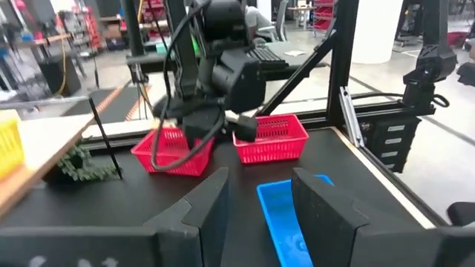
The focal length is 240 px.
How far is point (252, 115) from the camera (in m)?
0.630
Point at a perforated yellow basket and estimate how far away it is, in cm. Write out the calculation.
Position in the image: (12, 155)
Edges: (12, 110), (12, 170)
Apparent size = 170 - 110 = 60 px
True size ≈ 7.7 cm
Distance from the camera = focal length · true size / apparent size = 240 · 7.7 / 60 = 30.8 cm
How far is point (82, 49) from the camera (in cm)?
423.4
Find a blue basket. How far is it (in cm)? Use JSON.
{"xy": [274, 192], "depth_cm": 37.2}
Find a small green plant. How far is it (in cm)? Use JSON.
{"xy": [76, 165], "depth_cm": 50.8}
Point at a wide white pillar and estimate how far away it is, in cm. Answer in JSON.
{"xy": [378, 11], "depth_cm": 351.9}
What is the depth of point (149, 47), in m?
1.016
